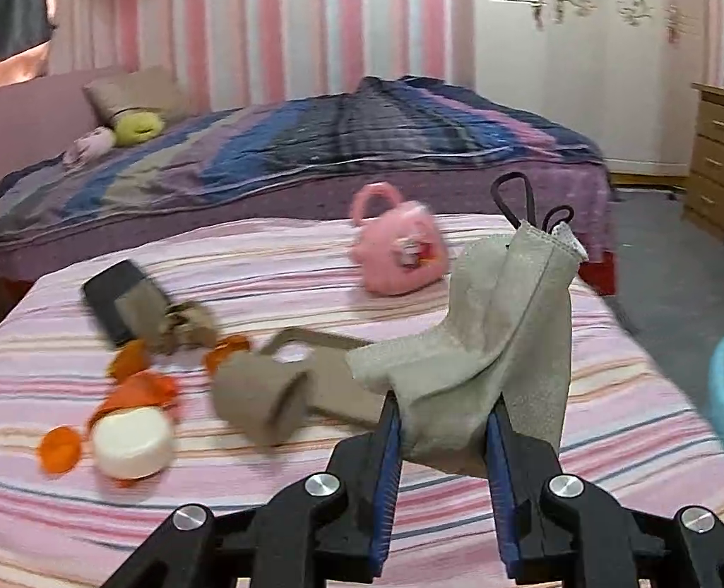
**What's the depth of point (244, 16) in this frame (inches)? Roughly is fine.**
94

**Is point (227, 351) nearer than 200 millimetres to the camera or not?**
no

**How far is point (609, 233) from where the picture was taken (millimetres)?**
940

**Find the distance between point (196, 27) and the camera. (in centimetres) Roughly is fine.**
240

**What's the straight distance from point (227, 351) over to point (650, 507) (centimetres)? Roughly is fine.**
30

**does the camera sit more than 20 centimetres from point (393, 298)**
yes

